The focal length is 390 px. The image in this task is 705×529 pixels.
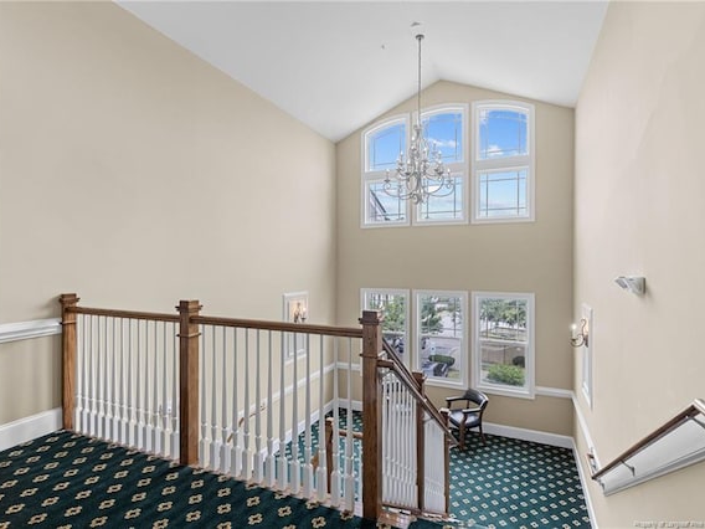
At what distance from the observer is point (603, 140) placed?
3.73 m

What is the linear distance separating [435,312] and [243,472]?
5.20 metres

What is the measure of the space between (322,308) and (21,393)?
479cm

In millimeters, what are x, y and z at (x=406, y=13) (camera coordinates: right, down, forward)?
(647, -2985, 4604)

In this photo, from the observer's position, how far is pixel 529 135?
650 centimetres

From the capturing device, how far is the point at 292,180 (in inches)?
258

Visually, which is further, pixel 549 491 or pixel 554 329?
pixel 554 329

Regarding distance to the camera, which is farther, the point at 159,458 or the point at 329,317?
the point at 329,317

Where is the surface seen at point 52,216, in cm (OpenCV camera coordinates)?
(-245, -39, 332)

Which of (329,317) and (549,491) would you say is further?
(329,317)

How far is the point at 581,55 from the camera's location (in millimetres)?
4466

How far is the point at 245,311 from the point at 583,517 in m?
4.91

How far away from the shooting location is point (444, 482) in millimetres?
4003

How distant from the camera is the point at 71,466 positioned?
272cm

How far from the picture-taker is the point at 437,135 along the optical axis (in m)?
7.29

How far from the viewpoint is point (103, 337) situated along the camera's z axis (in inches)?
136

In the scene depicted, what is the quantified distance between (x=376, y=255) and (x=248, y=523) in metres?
5.79

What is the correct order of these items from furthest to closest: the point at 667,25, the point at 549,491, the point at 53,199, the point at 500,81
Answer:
1. the point at 500,81
2. the point at 549,491
3. the point at 53,199
4. the point at 667,25

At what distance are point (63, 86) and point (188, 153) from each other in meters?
1.32

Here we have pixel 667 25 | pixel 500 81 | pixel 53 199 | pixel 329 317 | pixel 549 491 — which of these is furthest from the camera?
pixel 329 317

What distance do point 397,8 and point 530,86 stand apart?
2.57 m

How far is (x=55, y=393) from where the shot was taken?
3.34 m

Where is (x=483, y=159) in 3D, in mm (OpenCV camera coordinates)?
(2342, -1870, 6849)
